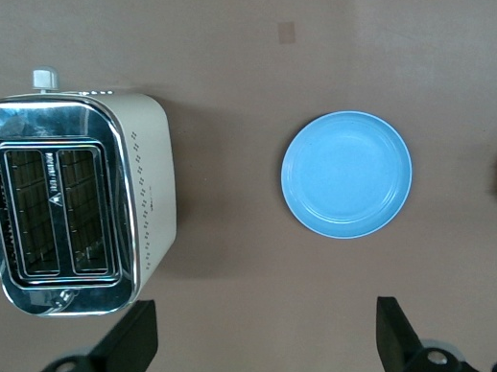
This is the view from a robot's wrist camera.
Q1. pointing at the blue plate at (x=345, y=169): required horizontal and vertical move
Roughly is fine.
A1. 91 millimetres to the right, then 22 millimetres up

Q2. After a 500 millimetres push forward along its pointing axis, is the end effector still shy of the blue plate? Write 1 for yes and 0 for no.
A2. 0

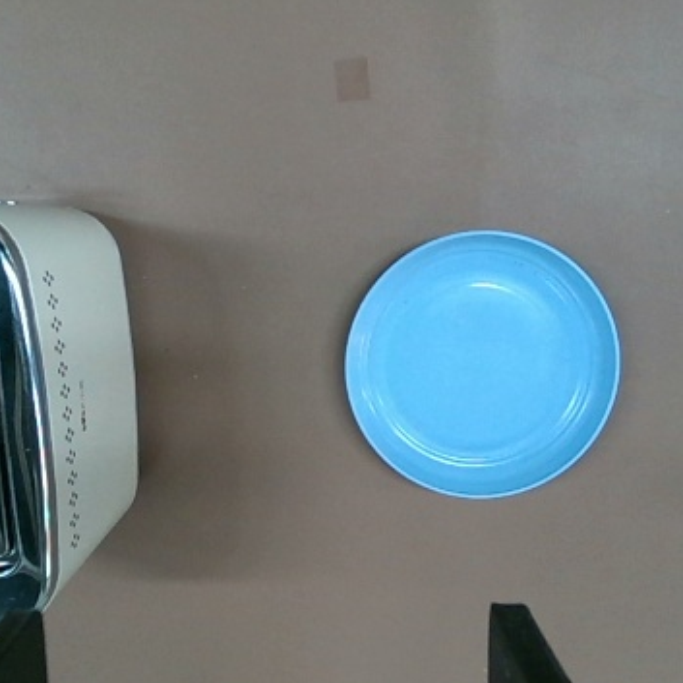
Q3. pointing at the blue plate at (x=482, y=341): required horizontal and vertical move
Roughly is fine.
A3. 131 millimetres to the right, then 27 millimetres up

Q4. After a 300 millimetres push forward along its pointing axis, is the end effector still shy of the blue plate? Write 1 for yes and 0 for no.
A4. 1

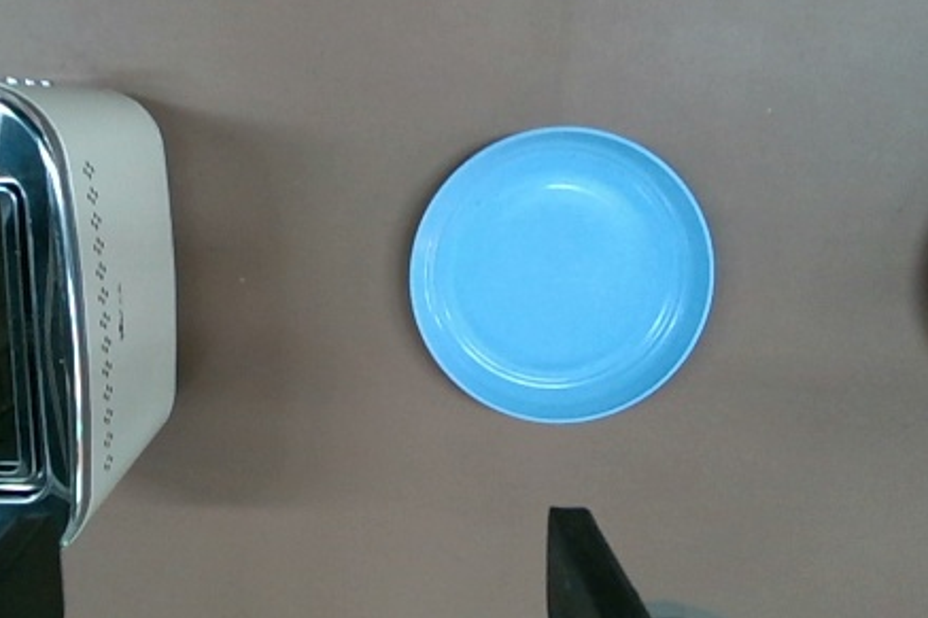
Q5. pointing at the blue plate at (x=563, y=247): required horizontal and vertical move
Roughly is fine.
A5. 145 millimetres to the right, then 9 millimetres up

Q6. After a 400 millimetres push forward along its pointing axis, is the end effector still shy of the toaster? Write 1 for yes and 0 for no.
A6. 0

